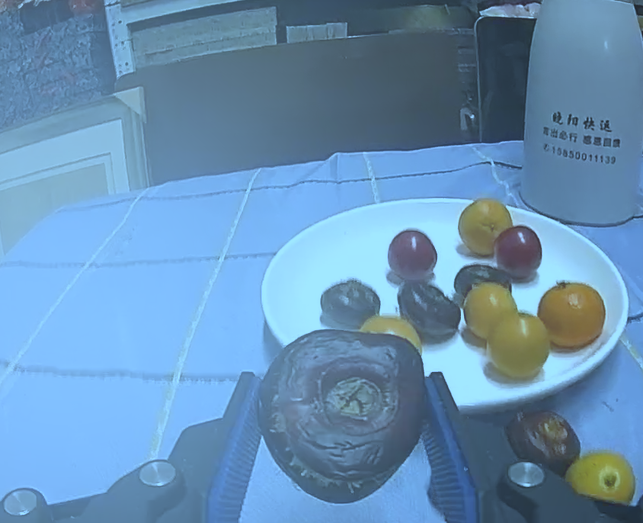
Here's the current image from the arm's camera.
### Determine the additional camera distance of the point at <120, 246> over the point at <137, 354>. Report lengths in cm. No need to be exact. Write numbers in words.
Sixteen centimetres

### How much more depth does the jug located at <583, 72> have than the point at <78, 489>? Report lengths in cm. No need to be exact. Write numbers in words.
Fifteen centimetres

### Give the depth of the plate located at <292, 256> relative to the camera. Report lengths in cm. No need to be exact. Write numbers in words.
Thirty-six centimetres

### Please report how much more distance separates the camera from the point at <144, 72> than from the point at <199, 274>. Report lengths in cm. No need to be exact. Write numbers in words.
Sixty-seven centimetres

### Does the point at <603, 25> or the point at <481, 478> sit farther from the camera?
The point at <603, 25>

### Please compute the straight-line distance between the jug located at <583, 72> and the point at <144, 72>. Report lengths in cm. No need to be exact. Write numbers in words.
One hundred six centimetres

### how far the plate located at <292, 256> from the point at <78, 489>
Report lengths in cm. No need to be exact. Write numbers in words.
Twenty-three centimetres

